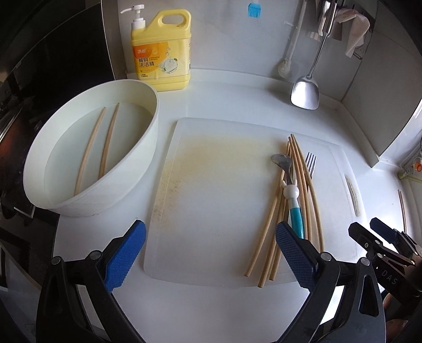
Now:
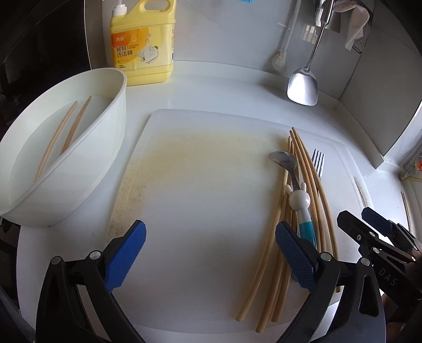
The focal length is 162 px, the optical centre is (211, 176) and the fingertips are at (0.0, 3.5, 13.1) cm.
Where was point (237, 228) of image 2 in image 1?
[245, 210]
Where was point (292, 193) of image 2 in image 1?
[286, 186]
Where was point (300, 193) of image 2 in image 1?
[291, 187]
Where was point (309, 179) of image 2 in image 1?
[300, 176]
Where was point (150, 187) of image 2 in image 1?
[184, 182]
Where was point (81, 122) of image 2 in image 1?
[115, 128]
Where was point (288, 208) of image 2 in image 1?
[283, 198]
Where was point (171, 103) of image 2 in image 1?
[189, 109]
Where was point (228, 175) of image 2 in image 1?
[239, 173]
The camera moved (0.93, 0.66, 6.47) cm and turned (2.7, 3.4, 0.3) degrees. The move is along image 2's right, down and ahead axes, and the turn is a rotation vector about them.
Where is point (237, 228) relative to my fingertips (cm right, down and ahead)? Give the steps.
Match in image 1: (245, 210)
Lens distortion: small
Without the rotation = (245, 210) rotated by (-2.7, -3.4, -0.3) degrees = (236, 217)
Parallax in y = 217 − 228 = -11 px
Pixels from centre = 217 − 176 = 41 px
Depth = (focal length × move down − pixels from centre × move ahead) / parallax = (162 × 0.66 − 41 × 6.47) / (-11) = (106.92 − 265.27) / (-11) = -158.35 / (-11) = 14.4 cm
Right of the camera ≈ 2.4 cm
Down from the camera ≈ 4.8 cm
From the fingertips = (right, down, depth) − fingertips = (2.4, 4.8, 14.4) − (0.0, 3.5, 13.1) = (2.4, 1.3, 1.3) cm
If I closed now, would that point be between the fingertips? maybe
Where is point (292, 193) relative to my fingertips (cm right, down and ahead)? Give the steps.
Match in image 1: (286, 186)
Lens distortion: small
Without the rotation = (286, 186) rotated by (-2.7, -3.4, -0.3) degrees = (275, 193)
Parallax in x = 275 − 292 = -17 px
Pixels from centre = 275 − 211 = 64 px
Depth = (focal length × move right − pixels from centre × move ahead) / parallax = (162 × 0.93 − 64 × 6.47) / (-17) = (150.66 − 414.08) / (-17) = -263.42 / (-17) = 15.5 cm
Right of the camera ≈ 8.6 cm
Down from the camera ≈ 1.7 cm
From the fingertips = (right, down, depth) − fingertips = (8.6, 1.7, 15.5) − (0.0, 3.5, 13.1) = (8.6, -1.8, 2.4) cm
If I closed now, would that point be between the fingertips? no
